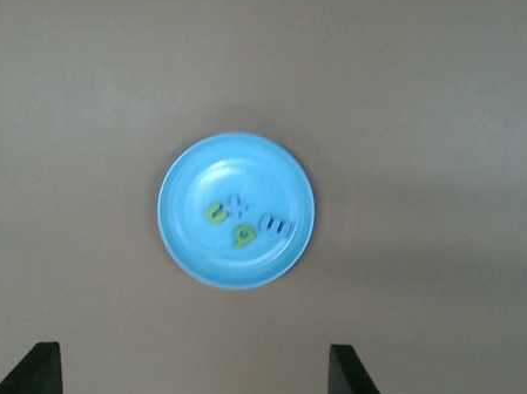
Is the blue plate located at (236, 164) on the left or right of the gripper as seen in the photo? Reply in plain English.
For alignment with the blue plate located at (236, 164), the direction of travel is right.

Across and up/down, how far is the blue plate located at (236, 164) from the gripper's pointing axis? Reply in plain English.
To line the gripper up with the blue plate located at (236, 164) in its own frame, it should move 0.027 metres to the right and 0.068 metres up.

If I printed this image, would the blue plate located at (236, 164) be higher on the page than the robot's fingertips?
Yes.

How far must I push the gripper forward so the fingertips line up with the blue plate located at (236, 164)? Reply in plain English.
Projected onto the approach axis, the distance from the fingertips to the blue plate located at (236, 164) comes to 0.435 metres.

